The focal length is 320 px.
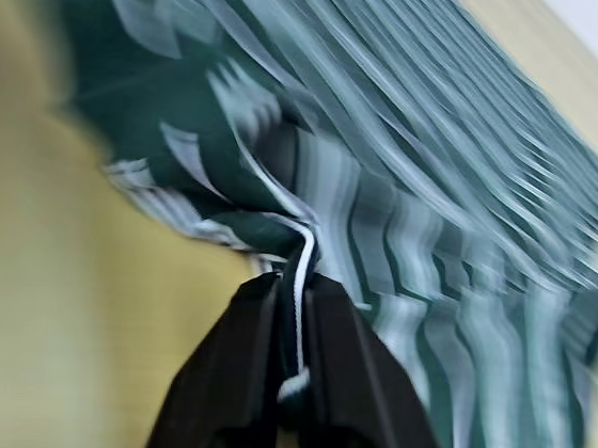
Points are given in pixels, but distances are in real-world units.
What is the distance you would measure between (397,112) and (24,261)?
0.737 feet

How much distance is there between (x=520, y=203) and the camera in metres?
0.260

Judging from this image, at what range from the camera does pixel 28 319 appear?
0.094 meters

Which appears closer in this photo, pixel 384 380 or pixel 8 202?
pixel 384 380

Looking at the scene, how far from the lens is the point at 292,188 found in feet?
0.487

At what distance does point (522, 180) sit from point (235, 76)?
25.1 centimetres

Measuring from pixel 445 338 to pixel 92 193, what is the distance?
0.163 metres

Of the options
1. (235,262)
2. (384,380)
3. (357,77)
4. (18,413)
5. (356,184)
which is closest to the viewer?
(384,380)

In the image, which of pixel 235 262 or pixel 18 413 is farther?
pixel 235 262

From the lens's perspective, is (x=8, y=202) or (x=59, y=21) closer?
(x=8, y=202)

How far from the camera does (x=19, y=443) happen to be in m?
0.080

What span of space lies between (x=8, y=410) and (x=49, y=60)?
127 mm

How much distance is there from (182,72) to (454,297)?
17.1 centimetres

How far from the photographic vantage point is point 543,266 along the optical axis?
230 millimetres

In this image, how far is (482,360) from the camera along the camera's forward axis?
0.154 m

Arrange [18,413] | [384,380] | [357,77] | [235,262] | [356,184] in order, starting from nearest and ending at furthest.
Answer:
1. [384,380]
2. [18,413]
3. [235,262]
4. [356,184]
5. [357,77]

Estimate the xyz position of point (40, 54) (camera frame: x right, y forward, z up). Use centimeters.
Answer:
(-10.2, 13.0, 6.7)

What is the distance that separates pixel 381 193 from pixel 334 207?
3.3cm

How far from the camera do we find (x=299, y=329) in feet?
0.243

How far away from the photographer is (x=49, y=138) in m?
0.120

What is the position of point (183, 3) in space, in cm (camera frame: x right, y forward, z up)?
(-5.8, 17.0, 10.9)

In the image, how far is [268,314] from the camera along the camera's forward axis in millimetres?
70

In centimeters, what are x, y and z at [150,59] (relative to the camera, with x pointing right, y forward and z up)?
(-6.4, 14.4, 7.0)
